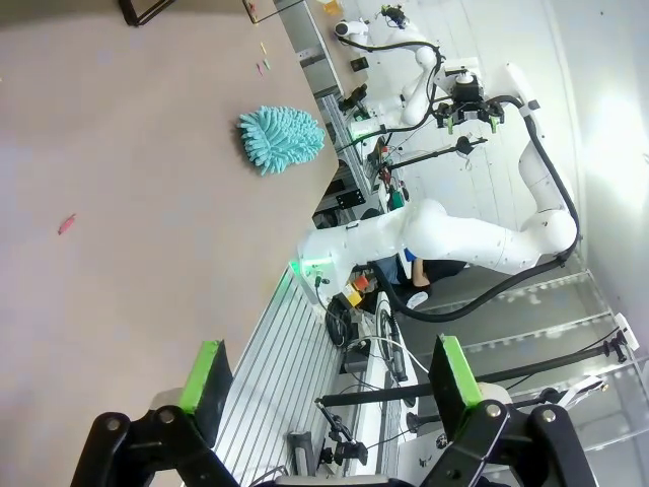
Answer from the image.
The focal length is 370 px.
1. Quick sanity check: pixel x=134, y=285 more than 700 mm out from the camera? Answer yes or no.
No
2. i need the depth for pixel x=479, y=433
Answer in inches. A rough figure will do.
About 3 in
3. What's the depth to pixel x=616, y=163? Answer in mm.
About 2204 mm
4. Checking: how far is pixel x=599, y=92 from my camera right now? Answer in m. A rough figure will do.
About 2.12 m
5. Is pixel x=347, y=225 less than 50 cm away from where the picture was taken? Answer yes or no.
No
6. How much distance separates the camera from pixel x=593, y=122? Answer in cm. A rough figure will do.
About 234 cm
